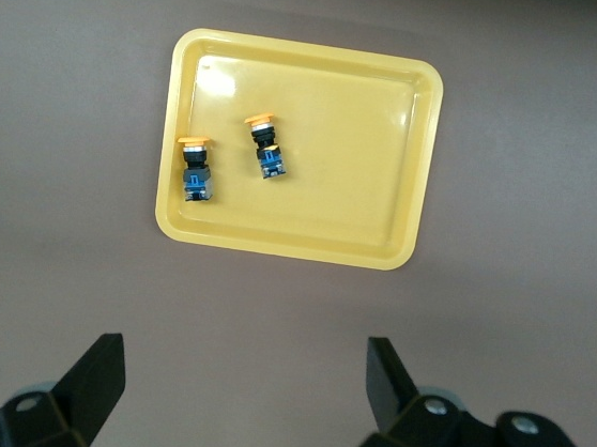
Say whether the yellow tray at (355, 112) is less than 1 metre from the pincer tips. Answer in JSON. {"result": true}
